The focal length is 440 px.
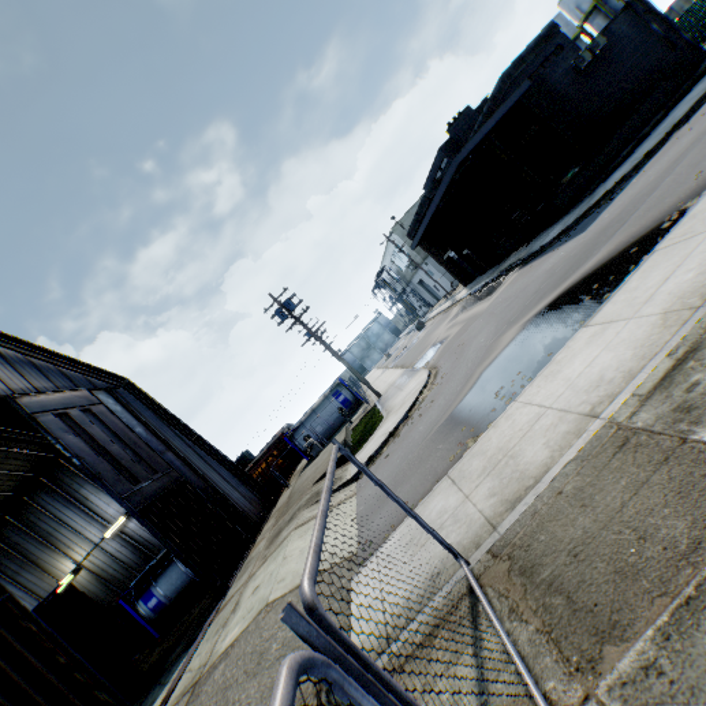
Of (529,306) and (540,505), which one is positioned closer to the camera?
(540,505)

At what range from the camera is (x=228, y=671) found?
316 inches

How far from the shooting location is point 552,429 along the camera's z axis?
6.09 metres

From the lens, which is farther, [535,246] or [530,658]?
[535,246]

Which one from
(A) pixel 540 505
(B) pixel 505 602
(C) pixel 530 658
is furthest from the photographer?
(A) pixel 540 505

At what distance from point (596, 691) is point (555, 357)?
6.08m

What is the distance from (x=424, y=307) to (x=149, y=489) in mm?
57081

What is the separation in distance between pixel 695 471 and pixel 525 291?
541 inches

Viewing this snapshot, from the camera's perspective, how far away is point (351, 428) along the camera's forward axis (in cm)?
2847

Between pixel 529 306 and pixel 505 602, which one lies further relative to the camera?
pixel 529 306

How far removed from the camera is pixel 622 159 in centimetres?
2045

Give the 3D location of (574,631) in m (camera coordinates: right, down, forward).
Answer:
(1.71, 2.15, 3.35)

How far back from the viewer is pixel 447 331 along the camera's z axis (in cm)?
2747

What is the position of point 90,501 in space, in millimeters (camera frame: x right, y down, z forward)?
(-14813, 8441, 24371)

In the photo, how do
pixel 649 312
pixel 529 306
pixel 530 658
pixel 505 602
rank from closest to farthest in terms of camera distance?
pixel 530 658, pixel 505 602, pixel 649 312, pixel 529 306

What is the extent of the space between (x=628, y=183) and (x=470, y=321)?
8.72 metres

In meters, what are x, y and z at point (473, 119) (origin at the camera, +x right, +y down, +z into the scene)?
(8.40, -16.24, 30.90)

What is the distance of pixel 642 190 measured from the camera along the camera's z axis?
43.8ft

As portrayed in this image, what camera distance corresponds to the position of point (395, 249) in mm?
55268

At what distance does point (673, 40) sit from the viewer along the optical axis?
23.0m

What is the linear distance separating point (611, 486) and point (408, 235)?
37511 mm

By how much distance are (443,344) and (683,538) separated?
21158 millimetres

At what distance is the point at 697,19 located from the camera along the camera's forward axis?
28041 mm
